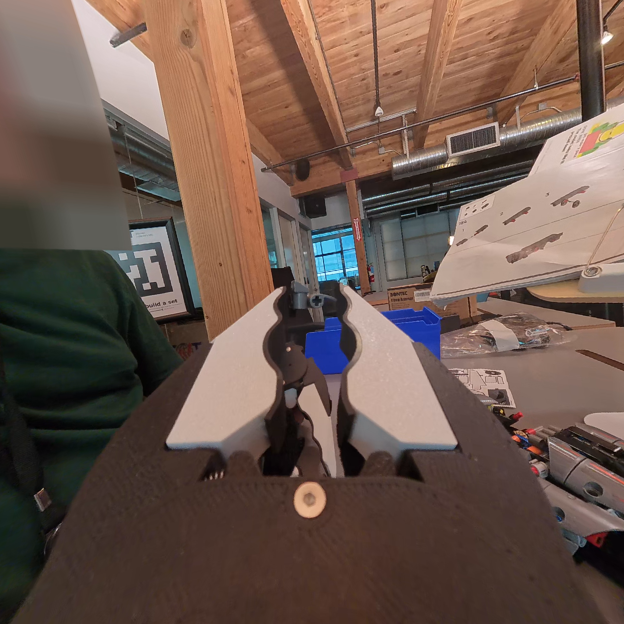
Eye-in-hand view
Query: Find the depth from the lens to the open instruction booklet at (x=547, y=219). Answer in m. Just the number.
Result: 0.322
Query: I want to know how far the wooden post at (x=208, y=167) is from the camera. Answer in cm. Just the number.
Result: 74.9
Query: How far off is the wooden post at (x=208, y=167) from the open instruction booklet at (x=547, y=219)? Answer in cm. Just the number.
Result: 76.9
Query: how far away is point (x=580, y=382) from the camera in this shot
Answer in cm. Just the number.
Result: 39.8
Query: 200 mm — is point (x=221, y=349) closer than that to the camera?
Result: Yes
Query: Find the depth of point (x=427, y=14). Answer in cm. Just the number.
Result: 265.7
